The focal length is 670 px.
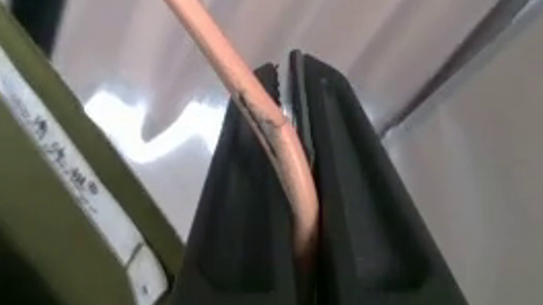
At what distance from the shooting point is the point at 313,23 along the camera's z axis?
4.342 ft

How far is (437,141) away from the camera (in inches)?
53.46

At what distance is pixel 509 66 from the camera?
122.8 centimetres

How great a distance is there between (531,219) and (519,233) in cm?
3.6

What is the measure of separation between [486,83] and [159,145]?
0.672 m

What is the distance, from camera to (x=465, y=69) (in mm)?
1306

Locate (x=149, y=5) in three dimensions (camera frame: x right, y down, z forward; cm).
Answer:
(-21.9, -26.4, 117.1)

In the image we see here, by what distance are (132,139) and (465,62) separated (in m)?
0.690

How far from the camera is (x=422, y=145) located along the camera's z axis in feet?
4.551

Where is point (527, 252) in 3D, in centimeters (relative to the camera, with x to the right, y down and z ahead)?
(44.0, 16.9, 119.7)

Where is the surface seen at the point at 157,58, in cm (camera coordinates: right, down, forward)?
(-22.8, -18.8, 131.5)

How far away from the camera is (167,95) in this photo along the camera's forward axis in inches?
55.64

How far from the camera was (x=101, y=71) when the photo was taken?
4.320 feet

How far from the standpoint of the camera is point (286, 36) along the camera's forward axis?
1335mm

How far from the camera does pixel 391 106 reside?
148.8cm
